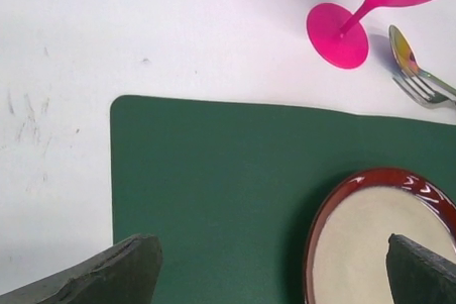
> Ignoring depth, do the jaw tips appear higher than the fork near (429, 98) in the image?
No
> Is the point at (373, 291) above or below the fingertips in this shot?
Below
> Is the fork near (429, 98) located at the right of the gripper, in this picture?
Yes
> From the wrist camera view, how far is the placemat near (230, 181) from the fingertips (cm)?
16.6
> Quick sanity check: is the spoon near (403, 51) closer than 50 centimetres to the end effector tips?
Yes
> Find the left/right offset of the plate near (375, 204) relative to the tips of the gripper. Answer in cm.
right by 9.3
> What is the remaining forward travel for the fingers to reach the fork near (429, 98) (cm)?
27.8
